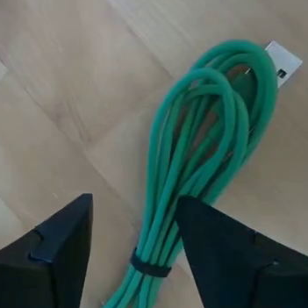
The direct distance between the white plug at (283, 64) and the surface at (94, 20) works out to six centimetres.
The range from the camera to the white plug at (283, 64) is nine centimetres.
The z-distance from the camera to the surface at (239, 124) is nine centimetres.
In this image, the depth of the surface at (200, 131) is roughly nine centimetres.
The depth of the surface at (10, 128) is ten centimetres.
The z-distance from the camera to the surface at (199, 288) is nine centimetres.
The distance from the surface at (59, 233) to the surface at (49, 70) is six centimetres.
